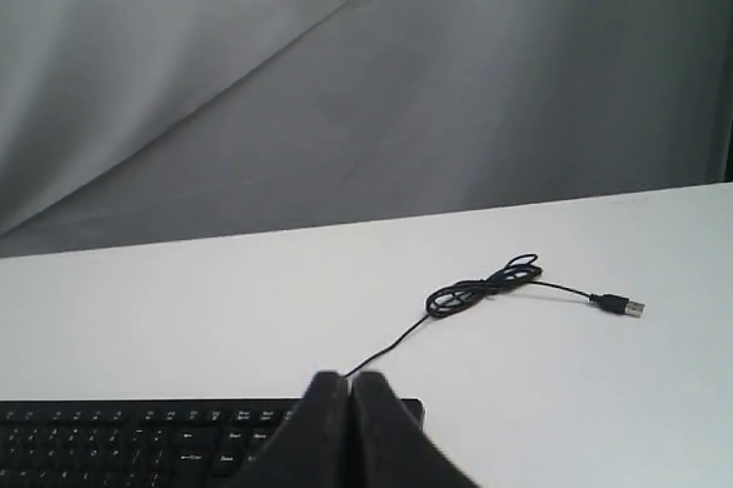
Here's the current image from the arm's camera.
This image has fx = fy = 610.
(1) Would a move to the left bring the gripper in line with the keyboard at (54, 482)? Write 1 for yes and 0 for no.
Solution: 1
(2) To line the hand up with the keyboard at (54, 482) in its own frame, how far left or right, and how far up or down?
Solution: left: 8.1 in and down: 8.8 in
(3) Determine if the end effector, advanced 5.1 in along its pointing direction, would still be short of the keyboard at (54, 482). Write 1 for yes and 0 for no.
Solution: 1
